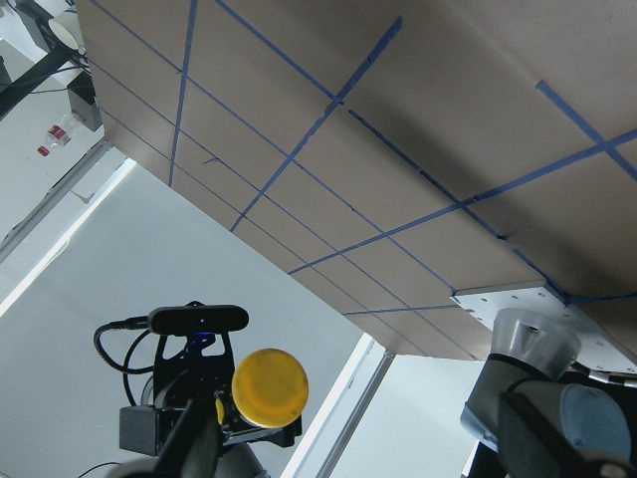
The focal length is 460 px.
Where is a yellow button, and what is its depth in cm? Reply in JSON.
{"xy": [271, 388], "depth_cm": 23.3}
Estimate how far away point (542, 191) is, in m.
0.573
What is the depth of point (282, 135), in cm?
82.1
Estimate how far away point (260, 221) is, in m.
1.272
